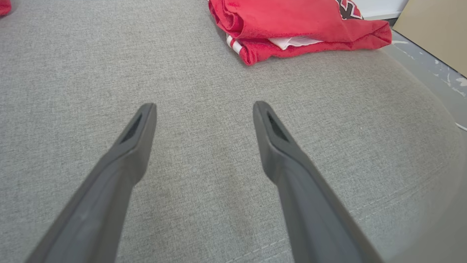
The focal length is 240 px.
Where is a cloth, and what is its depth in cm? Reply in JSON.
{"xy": [284, 18], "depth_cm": 24.1}
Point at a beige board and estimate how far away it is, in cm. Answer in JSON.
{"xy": [464, 20], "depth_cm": 74.8}
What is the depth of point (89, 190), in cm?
6.7
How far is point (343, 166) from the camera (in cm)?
17.9
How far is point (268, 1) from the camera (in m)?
0.267
